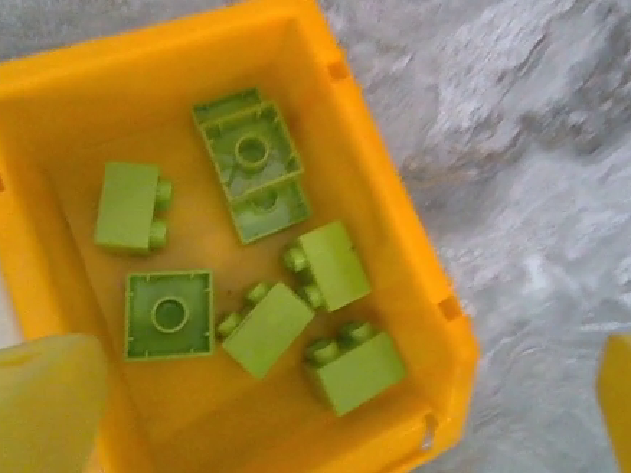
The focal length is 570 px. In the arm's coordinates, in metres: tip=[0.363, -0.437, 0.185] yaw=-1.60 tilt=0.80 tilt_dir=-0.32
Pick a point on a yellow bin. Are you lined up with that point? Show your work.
Yellow bin: at (350, 110)
Spot straight below the gripper: (255, 350)
Error right in the picture ≈ 0.023 m
Error up in the picture ≈ 0.079 m
Picture right, in the arm's axes = (cos(yaw), sin(yaw)) = (cos(-1.60), sin(-1.60)) = (-0.029, -1.000)
Picture up, in the arm's axes = (-sin(yaw), cos(yaw)) = (1.000, -0.029)
Move = error right × picture right + error up × picture up = 0.023 × (-0.029, -1.000) + 0.079 × (1.000, -0.029) = (0.078, -0.025) m
New position = tip + move = (0.363, -0.437) + (0.078, -0.025) = (0.441, -0.462) m
Length of the move = √(0.078² + (-0.025)²) = 0.082 m
Lined up (within 0.02 m)? 0.082 ≥ 0.02, so no
